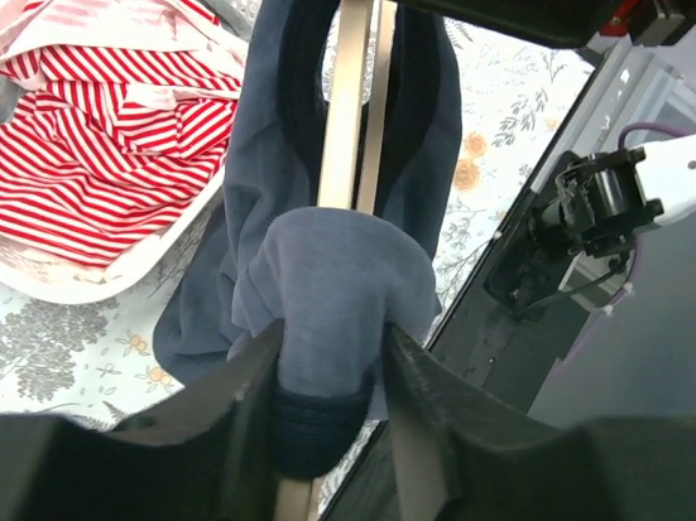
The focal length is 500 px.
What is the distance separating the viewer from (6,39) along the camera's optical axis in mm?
395

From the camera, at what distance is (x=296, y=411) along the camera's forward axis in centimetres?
9.2

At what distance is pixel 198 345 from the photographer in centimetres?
43.5

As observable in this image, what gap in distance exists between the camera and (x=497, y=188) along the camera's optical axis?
0.553m

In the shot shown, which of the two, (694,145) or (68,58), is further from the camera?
(68,58)

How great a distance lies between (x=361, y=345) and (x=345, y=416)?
0.052 feet

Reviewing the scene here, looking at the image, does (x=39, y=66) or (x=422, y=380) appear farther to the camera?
(x=39, y=66)

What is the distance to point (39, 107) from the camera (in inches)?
16.66

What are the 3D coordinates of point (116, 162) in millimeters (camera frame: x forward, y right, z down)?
(434, -204, -87)

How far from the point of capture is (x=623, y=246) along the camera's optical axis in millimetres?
425

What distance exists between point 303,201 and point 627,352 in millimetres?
496

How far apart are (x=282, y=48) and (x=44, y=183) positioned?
1.149 ft

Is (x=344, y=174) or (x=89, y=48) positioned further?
(x=89, y=48)

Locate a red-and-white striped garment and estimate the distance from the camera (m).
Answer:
(86, 154), 0.421 m

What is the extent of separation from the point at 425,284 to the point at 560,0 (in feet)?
0.241

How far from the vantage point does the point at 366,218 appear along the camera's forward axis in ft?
0.377

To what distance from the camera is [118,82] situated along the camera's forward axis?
1.386 ft

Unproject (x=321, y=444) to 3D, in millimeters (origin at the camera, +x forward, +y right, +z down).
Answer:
(101, -5, 38)
